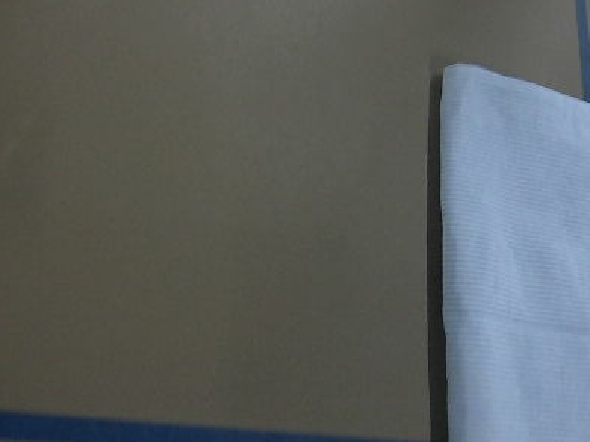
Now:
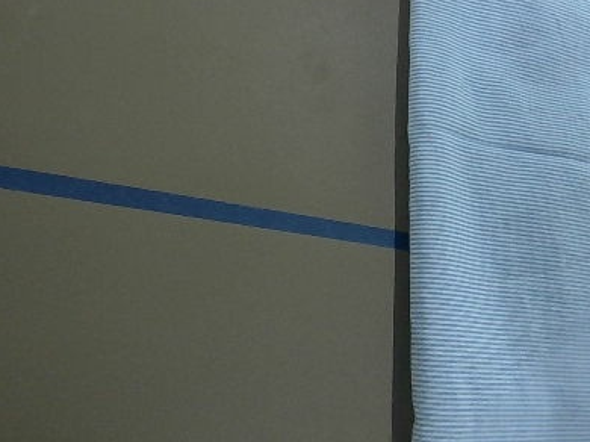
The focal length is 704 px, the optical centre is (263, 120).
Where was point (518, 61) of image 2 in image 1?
[564, 219]
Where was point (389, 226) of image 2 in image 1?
[424, 439]
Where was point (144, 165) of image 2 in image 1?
[119, 390]
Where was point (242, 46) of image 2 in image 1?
[245, 221]
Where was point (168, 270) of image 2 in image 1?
out of view
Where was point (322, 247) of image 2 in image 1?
out of view
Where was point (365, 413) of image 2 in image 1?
out of view
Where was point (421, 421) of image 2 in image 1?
out of view
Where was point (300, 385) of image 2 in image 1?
out of view
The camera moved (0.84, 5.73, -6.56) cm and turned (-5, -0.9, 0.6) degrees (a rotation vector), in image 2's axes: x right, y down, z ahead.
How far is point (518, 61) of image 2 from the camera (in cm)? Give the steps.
Match in image 1: (564, 219)
Lens distortion: small
Corrected for the turn = (564, 219) rotated by (5, 0.9, -0.6) degrees = (575, 154)
Parallax in y = 154 - 61 = 93 px
Pixels from centre = 154 - 120 = 34 px
Depth = (focal length * move down - pixels from centre * move ahead) / parallax = (704 * 5.73 - 34 * (-6.56)) / 93 = (4033.92 - (-223.04)) / 93 = 4256.96 / 93 = 45.8 cm
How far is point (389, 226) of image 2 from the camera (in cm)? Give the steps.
Match in image 1: (424, 439)
Lens distortion: small
Corrected for the turn = (424, 439) rotated by (5, 0.9, -0.6) degrees = (433, 367)
Parallax in y = 367 - 226 = 141 px
Pixels from centre = 367 - 120 = 247 px
Depth = (focal length * move down - pixels from centre * move ahead) / parallax = (704 * 5.73 - 247 * (-6.56)) / 141 = (4033.92 - (-1620.32)) / 141 = 5654.24 / 141 = 40.1 cm
